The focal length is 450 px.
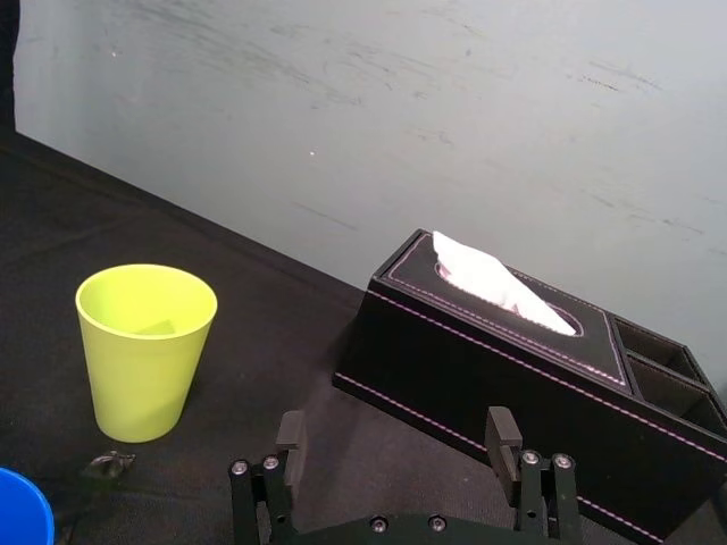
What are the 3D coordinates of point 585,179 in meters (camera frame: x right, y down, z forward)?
(0.288, -0.132, 0.589)

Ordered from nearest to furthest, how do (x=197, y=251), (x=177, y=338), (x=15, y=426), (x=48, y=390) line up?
1. (x=177, y=338)
2. (x=15, y=426)
3. (x=48, y=390)
4. (x=197, y=251)

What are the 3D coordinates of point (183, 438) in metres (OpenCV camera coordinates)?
(-0.105, 0.091, 0.254)

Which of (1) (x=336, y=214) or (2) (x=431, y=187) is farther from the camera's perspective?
(1) (x=336, y=214)

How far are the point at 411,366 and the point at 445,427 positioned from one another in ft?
0.170

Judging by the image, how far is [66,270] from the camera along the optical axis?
34.8 cm

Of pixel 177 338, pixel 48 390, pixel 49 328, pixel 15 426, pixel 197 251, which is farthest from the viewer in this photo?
pixel 197 251

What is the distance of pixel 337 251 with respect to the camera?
751mm

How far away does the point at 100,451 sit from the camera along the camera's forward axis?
0.232 meters

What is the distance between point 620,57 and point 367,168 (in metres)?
0.354

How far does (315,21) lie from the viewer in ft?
2.083

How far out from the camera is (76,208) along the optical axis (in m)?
0.431

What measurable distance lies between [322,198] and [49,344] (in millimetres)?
494

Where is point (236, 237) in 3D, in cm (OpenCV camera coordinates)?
(-13.9, -4.4, 47.5)

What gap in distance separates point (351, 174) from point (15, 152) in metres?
0.419

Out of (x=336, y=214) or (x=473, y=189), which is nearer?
(x=473, y=189)

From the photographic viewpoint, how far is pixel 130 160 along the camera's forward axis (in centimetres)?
83.3

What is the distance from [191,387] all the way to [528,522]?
0.735 feet

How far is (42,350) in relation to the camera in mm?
277

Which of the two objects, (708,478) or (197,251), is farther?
(197,251)

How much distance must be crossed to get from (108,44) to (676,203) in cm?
91.4

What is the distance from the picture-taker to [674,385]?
0.304 meters

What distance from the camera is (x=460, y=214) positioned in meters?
0.661
